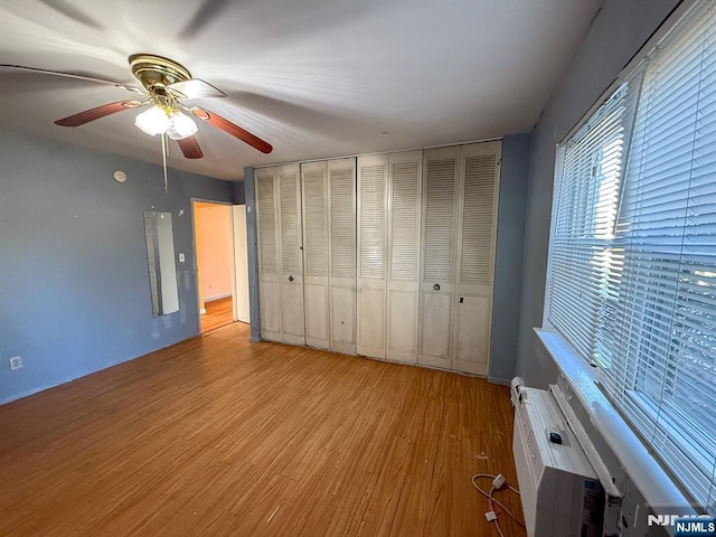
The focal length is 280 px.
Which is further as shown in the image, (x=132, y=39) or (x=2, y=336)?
(x=2, y=336)

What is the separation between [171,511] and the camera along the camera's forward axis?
150 centimetres

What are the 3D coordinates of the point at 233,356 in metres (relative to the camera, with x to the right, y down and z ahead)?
(-1.58, 1.11, 3.51)

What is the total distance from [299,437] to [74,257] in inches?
117

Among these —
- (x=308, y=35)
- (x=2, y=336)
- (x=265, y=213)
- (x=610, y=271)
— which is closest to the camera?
(x=610, y=271)

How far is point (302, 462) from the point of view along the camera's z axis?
6.01 feet

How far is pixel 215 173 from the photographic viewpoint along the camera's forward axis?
415 centimetres

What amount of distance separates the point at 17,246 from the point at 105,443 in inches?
78.9

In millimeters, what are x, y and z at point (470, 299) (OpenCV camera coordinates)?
(1176, 322, 2898)

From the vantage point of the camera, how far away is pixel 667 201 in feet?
2.49

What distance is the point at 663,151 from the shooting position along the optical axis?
79cm

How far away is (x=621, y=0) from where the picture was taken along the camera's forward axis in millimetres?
980

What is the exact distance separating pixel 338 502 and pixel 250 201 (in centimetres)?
347

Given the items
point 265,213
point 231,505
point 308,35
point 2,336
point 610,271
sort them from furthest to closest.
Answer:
point 265,213 → point 2,336 → point 231,505 → point 308,35 → point 610,271

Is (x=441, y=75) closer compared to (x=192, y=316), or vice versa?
(x=441, y=75)

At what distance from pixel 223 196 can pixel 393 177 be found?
9.98 feet

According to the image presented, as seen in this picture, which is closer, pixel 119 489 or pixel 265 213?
pixel 119 489

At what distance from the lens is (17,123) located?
2.28 m

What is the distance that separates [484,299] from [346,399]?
5.57ft

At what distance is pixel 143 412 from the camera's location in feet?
7.71

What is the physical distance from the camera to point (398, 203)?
10.1 ft

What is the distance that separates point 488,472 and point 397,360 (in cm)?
158

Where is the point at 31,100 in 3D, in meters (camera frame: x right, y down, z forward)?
(-2.19, -1.13, 1.86)
